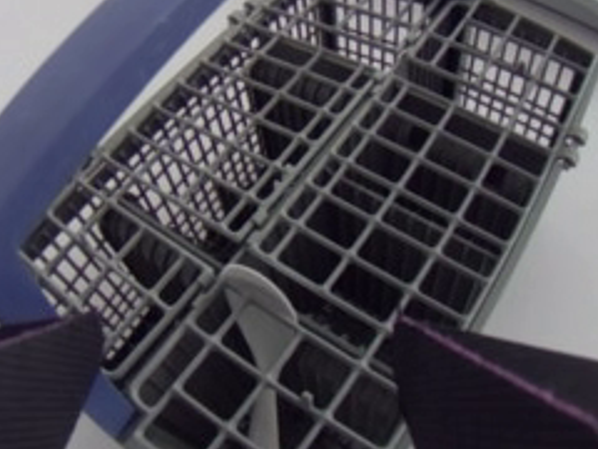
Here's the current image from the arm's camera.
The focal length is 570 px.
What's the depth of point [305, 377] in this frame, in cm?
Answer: 16.1cm
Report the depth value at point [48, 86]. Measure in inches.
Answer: 3.4in
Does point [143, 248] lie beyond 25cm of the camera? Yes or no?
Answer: no
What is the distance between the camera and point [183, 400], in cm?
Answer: 14.7cm
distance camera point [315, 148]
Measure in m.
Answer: 0.191m
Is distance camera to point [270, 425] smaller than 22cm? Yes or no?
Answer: yes
